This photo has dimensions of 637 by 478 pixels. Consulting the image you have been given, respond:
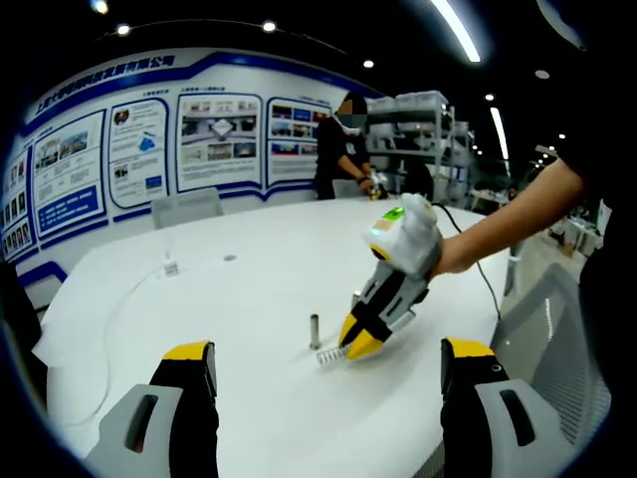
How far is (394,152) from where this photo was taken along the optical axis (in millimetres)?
2243

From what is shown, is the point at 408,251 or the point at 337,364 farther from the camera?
the point at 337,364

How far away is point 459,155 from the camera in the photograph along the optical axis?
2.676 meters

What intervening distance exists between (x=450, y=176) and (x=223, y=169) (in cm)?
284.6

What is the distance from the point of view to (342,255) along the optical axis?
58.1 cm

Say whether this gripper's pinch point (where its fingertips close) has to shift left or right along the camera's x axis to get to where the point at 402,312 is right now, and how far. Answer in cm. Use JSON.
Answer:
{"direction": "right", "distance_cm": 8.0}

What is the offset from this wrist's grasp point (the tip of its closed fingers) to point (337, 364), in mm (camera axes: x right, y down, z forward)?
(13, 101, 130)

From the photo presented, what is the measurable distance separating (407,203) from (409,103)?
259.6 centimetres

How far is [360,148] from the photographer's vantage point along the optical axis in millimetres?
1620

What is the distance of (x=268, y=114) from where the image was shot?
2003 millimetres

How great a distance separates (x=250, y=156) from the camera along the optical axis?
2.060 m

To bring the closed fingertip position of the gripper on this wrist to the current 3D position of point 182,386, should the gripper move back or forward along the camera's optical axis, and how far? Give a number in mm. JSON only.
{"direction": "back", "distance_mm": 64}

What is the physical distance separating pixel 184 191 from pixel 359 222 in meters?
1.803

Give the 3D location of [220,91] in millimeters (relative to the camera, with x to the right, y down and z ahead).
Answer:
(-1091, -1588, 1568)

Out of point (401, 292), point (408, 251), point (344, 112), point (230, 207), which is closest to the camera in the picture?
point (408, 251)

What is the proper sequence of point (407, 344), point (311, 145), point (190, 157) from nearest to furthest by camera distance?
point (407, 344)
point (190, 157)
point (311, 145)

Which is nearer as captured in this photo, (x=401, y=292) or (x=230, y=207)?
(x=401, y=292)

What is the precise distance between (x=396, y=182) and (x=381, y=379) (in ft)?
8.469

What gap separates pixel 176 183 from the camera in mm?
1638

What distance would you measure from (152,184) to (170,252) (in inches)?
62.13

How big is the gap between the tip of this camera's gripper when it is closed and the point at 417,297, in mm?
135

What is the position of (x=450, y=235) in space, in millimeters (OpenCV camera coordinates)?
(525, -35, 776)

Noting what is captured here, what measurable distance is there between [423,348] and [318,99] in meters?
2.924

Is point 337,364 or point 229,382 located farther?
point 337,364

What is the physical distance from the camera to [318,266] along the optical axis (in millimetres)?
514

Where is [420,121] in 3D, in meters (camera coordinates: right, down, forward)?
(1.305, -1.669, 2.334)

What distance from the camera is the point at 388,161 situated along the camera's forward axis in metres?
3.261
